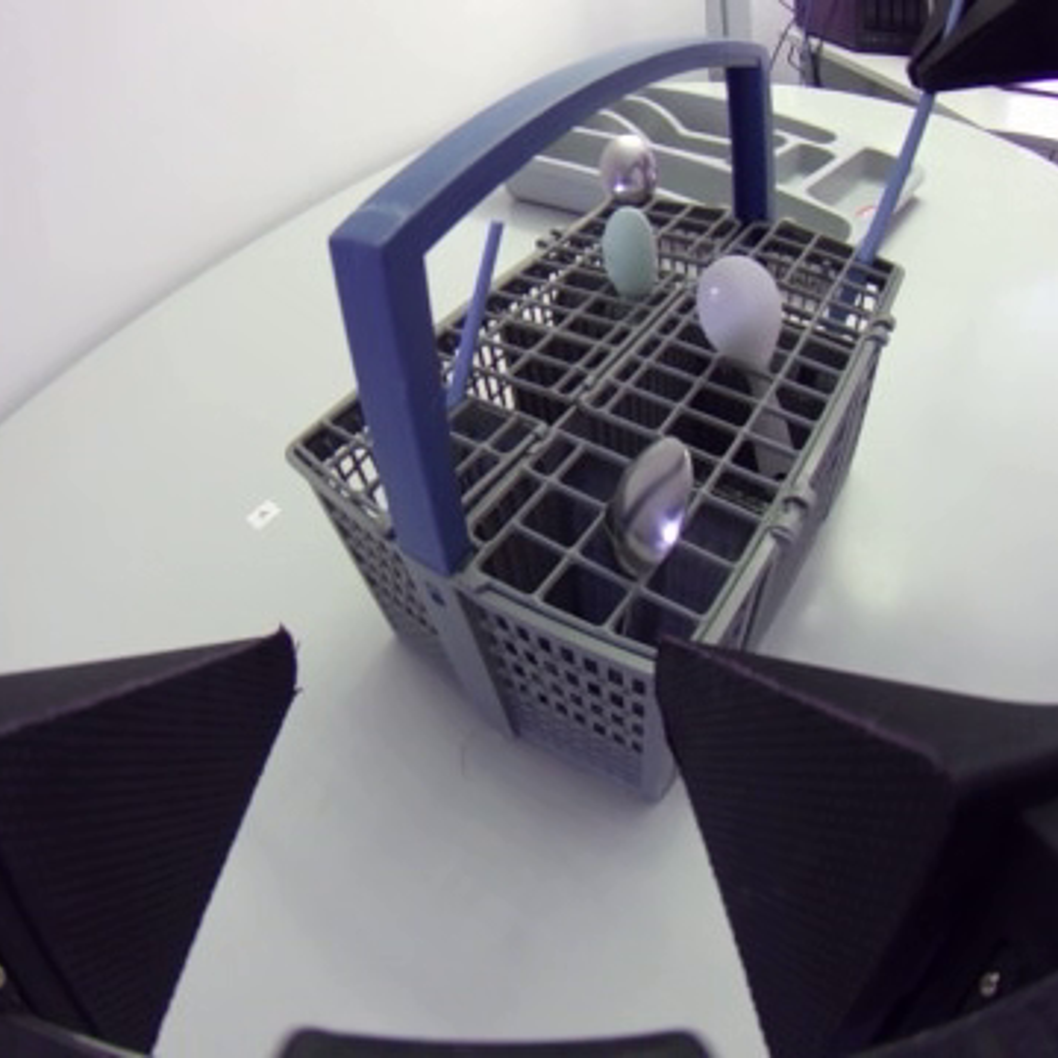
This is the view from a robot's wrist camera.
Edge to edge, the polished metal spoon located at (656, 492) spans 1.8 centimetres.
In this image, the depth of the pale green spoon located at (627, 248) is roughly 22.8 centimetres.
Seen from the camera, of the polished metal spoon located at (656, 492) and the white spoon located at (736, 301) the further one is the white spoon.
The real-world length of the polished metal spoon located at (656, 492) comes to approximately 3.4 centimetres.
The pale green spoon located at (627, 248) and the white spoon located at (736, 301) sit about 5.7 centimetres from each other.
